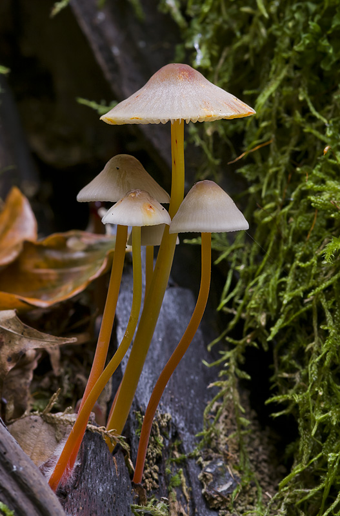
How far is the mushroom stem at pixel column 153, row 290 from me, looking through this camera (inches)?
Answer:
4.1 in
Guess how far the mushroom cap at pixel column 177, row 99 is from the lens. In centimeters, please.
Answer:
9.3 cm
